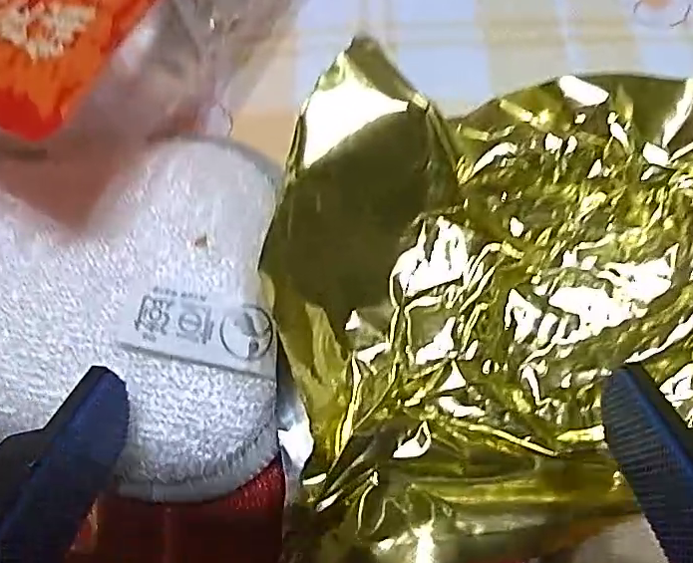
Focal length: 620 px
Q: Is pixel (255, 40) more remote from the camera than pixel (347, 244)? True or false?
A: True.
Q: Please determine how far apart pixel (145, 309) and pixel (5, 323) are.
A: Approx. 39 mm.
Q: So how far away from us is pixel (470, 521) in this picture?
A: Approx. 113 mm.
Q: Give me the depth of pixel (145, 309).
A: Approx. 132 mm.
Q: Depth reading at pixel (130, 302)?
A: Approx. 133 mm.
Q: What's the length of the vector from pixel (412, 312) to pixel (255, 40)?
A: Approx. 102 mm.
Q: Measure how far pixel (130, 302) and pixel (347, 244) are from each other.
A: Approx. 52 mm.
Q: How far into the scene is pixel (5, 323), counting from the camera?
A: Approx. 134 mm.
